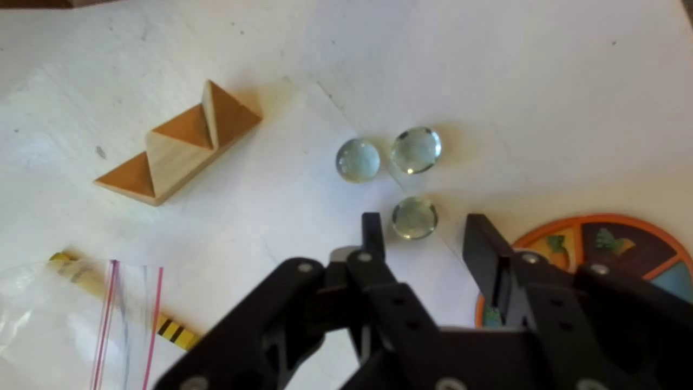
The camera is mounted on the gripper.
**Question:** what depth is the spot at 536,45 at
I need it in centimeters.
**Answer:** Maybe 14.8 cm.

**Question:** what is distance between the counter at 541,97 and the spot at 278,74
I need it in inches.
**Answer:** It comes to 4.0 in.

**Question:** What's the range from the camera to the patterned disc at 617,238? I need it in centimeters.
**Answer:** Somewhere near 16.6 cm.

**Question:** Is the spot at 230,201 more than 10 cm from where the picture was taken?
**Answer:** Yes.

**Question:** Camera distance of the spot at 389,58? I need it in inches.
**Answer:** It's 6.0 in away.

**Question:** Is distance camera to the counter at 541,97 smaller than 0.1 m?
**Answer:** No.

